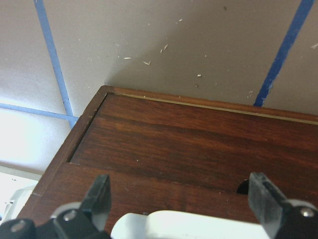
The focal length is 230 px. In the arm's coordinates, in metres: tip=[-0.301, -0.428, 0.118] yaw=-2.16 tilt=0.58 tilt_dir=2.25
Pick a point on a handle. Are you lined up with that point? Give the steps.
Handle: at (188, 223)
Spot straight below the gripper: (196, 76)
Offset right in the image ≈ 0.010 m (as if seen from straight overhead; perspective puts the point's pixel left of the landing spot)
Offset up in the image ≈ -0.008 m
Image right, in the arm's axes = (cos(yaw), sin(yaw)) = (cos(-2.16), sin(-2.16)) = (-0.556, -0.831)
Image up, in the arm's axes = (-sin(yaw), cos(yaw)) = (0.831, -0.556)
Move = offset right × image right + offset up × image up = 0.010 × (-0.556, -0.831) + (-0.008) × (0.831, -0.556) = (-0.012, -0.004) m
Target = tip + move = (-0.301, -0.428) + (-0.012, -0.004) = (-0.313, -0.432) m
Length of the move = √((-0.012)² + (-0.004)²) = 0.013 m
Lined up (within 0.02 m)? 0.013 < 0.02, so yes
